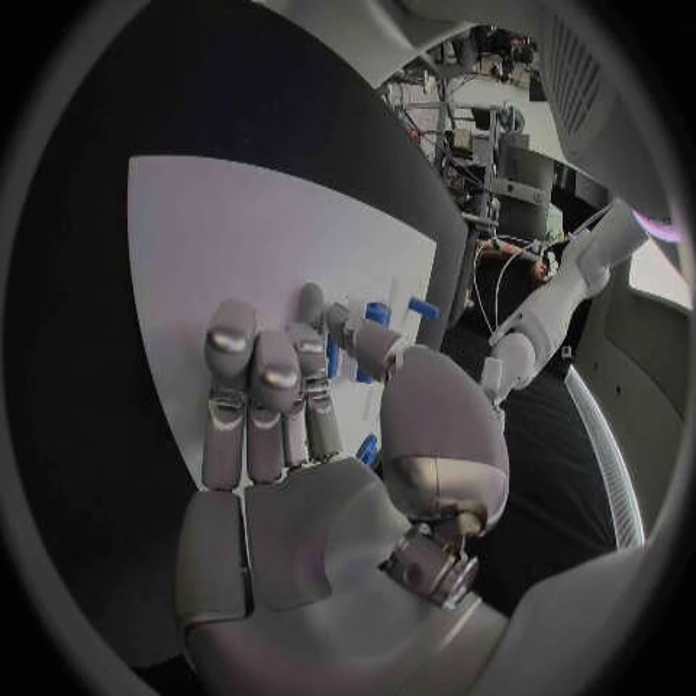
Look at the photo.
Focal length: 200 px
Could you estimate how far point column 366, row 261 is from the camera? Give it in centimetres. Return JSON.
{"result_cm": 17.5}
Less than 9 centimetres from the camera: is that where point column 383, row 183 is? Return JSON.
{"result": false}
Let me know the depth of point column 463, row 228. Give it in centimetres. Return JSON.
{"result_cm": 48.7}
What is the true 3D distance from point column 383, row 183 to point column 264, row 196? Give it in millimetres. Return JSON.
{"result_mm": 124}
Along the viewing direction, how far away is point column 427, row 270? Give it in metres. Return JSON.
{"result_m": 0.313}
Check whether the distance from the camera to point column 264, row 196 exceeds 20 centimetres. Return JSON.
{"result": false}
